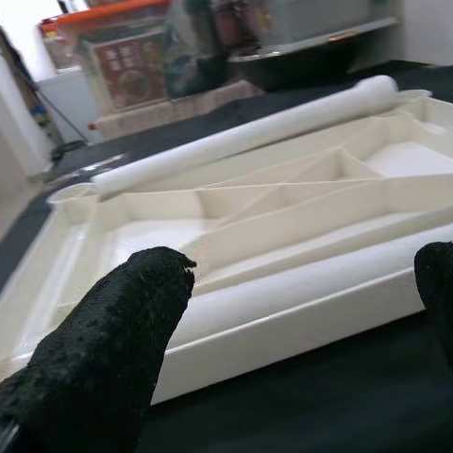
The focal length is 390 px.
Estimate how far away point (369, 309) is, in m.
0.195
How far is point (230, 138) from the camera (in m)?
0.436
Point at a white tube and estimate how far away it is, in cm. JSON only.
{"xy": [373, 96], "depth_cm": 45.7}
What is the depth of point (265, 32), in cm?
91.8
